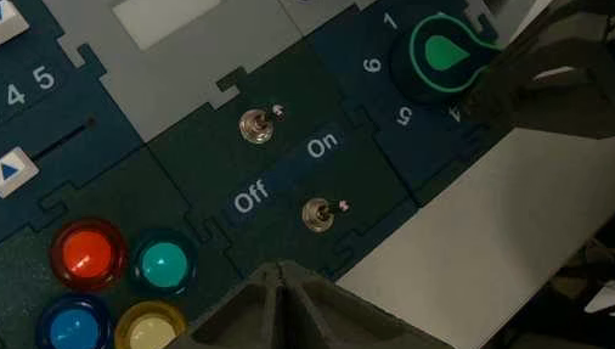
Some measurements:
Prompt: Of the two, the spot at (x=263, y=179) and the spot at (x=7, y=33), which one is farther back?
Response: the spot at (x=263, y=179)

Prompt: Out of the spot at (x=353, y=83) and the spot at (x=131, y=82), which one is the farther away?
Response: the spot at (x=353, y=83)

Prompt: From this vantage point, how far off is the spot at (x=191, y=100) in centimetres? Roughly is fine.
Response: 25 cm

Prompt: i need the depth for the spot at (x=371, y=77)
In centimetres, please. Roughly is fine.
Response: 29 cm

